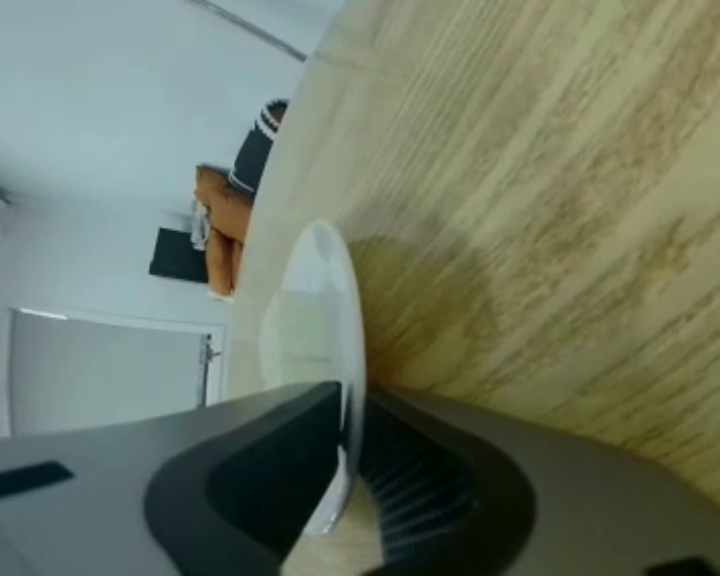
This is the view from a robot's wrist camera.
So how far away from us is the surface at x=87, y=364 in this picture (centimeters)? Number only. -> 229.9
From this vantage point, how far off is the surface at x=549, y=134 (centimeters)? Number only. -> 6.6
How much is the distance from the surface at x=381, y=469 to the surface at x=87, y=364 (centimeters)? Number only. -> 342.6
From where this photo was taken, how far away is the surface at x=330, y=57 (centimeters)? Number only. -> 23.2
